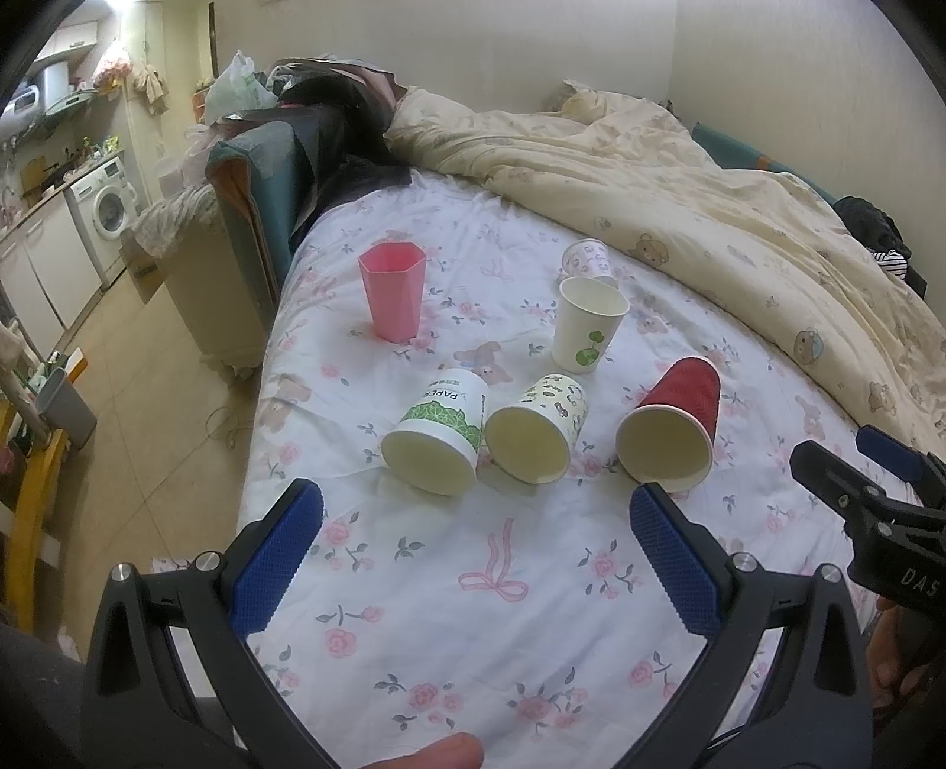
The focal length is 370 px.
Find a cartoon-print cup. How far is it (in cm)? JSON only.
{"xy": [538, 426], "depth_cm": 24.6}
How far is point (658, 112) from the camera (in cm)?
93.2
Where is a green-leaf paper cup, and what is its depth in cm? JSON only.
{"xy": [437, 438], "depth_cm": 23.0}
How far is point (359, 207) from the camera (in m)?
0.574
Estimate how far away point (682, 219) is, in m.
0.482
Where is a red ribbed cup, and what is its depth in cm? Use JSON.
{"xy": [674, 431], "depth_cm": 24.4}
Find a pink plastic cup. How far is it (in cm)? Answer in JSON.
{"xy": [391, 290], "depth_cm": 33.4}
